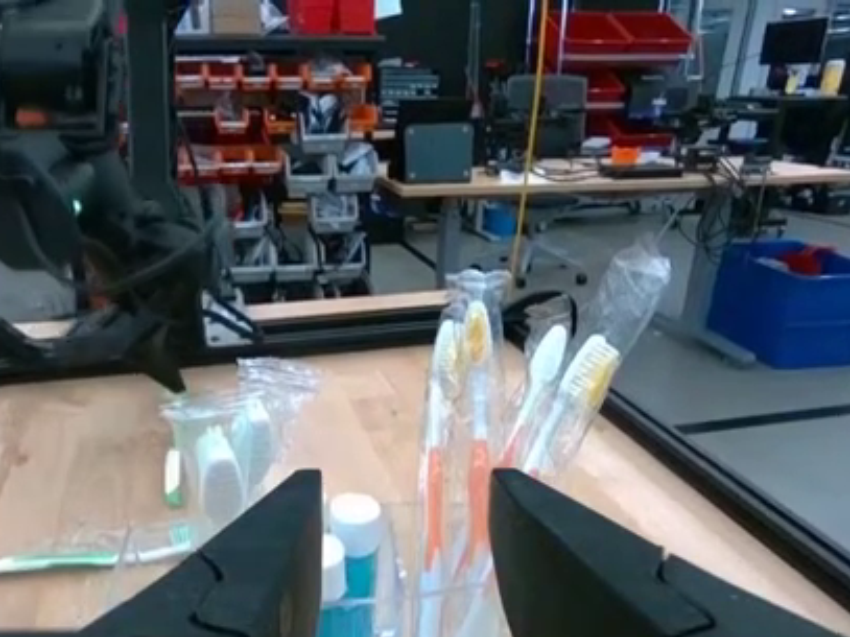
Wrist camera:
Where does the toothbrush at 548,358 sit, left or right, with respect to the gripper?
Easy: right.
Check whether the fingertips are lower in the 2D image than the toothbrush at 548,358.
Yes.
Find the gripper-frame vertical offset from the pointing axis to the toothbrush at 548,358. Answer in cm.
Move the gripper 5.2 centimeters down.
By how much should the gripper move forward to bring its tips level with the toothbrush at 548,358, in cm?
The toothbrush at 548,358 is 21.9 centimeters ahead.
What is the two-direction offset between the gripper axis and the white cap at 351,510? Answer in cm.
Move the gripper 0.7 centimeters left and 10.7 centimeters down.
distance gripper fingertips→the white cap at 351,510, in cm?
About 20.1 centimeters straight-line.
